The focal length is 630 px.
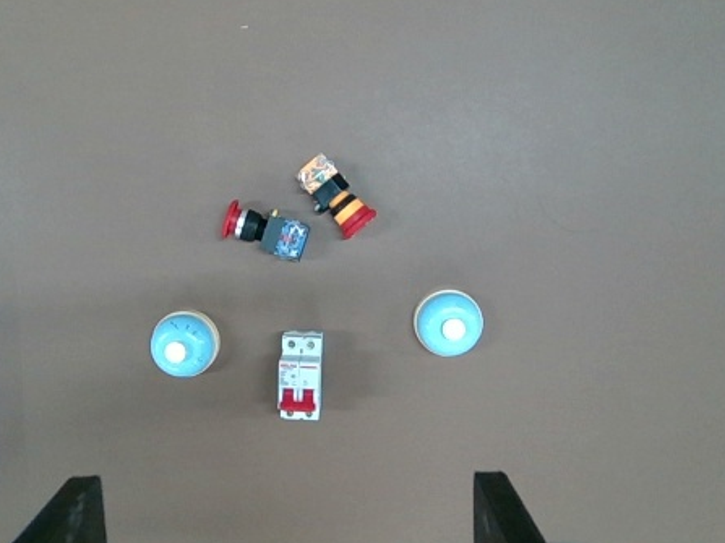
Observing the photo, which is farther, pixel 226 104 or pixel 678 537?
pixel 678 537

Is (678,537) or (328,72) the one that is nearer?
(328,72)

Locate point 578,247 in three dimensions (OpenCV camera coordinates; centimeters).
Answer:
(20.4, -2.3, 60.4)

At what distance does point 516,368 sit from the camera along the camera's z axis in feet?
2.02

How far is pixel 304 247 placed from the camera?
576 millimetres

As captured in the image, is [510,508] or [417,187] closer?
[510,508]

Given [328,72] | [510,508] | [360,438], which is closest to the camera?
[510,508]

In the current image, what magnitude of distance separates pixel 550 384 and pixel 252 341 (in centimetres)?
29.2

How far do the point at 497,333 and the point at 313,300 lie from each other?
0.587ft

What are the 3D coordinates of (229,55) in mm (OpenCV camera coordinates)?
(-125, -203, 579)

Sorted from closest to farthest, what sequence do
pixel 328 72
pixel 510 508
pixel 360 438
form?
1. pixel 510 508
2. pixel 328 72
3. pixel 360 438

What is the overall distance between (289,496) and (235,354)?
153 mm

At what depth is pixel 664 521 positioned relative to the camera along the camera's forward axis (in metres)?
0.63

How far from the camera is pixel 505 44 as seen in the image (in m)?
0.58

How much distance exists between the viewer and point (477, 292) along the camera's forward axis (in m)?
0.61

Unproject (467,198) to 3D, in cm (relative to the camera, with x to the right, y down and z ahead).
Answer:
(9.9, -6.9, 59.8)

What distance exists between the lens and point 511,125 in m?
0.59

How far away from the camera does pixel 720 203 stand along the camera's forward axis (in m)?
0.60

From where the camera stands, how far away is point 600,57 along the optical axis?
0.59m

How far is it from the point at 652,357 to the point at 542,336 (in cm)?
10.8

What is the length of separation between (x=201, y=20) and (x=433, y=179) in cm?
26.5

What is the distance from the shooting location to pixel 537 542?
0.393ft

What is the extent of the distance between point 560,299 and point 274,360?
281 millimetres
